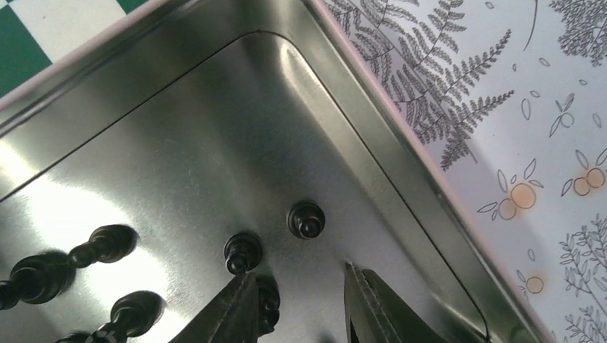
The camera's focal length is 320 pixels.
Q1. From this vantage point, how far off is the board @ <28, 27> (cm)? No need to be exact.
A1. It's roughly 13 cm from the lens.

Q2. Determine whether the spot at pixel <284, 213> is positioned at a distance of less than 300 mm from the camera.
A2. yep

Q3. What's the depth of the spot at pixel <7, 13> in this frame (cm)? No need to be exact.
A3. The spot at pixel <7, 13> sits about 13 cm away.

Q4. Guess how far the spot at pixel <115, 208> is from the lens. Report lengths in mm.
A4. It's 133 mm away.

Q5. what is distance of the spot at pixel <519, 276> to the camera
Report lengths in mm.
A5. That's 151 mm.

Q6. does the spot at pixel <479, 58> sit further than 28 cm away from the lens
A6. nope

